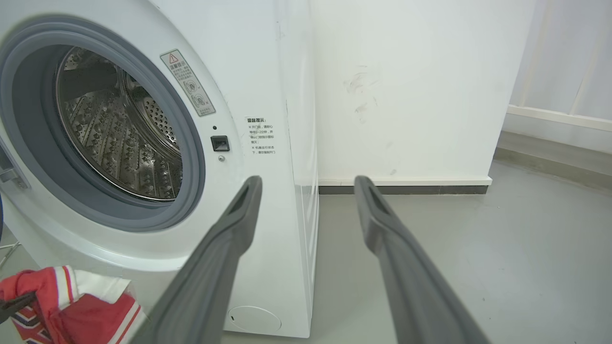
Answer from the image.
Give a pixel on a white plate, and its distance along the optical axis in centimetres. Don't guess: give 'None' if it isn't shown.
None

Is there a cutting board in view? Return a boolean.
False

